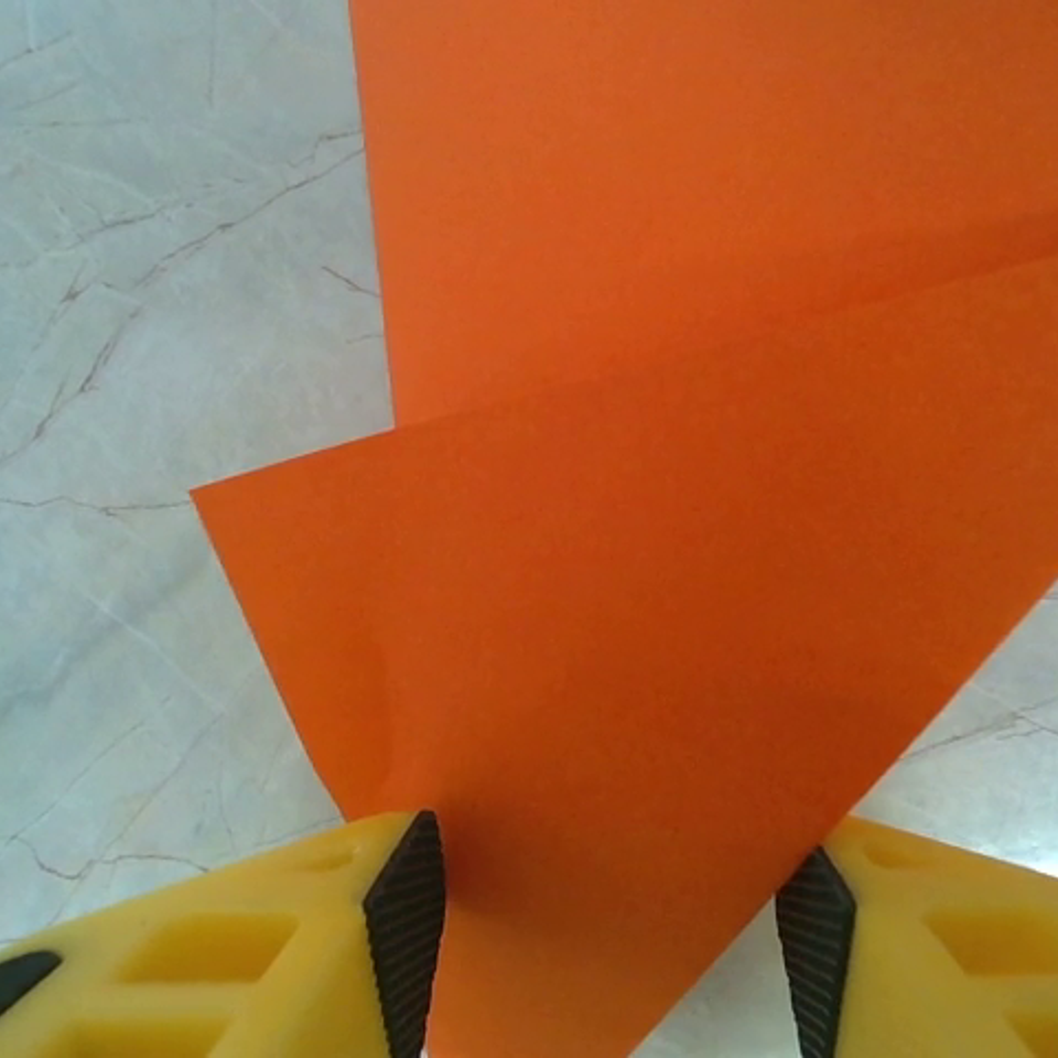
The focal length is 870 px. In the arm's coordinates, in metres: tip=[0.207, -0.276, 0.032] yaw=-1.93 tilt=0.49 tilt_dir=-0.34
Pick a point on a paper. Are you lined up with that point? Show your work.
Paper: pixel (746, 483)
Spot straight below the gripper: (607, 857)
Error right in the picture ≈ 0.015 m
Error up in the picture ≈ 0.040 m
Picture right, in the arm's axes = (cos(yaw), sin(yaw)) = (cos(-1.93), sin(-1.93)) = (-0.352, -0.936)
Picture up, in the arm's axes = (-sin(yaw), cos(yaw)) = (0.936, -0.352)
Move = error right * picture right + error up * picture up = 0.015 * (-0.352, -0.936) + 0.040 * (0.936, -0.352) = (0.032, -0.028) m
Goal = tip + move = (0.207, -0.276) + (0.032, -0.028) = (0.239, -0.304) m
Length of the move = sqrt(0.032^2 + (-0.028)^2) = 0.043 m
Lined up (within 0.02 m)? 0.043 >= 0.02, so no
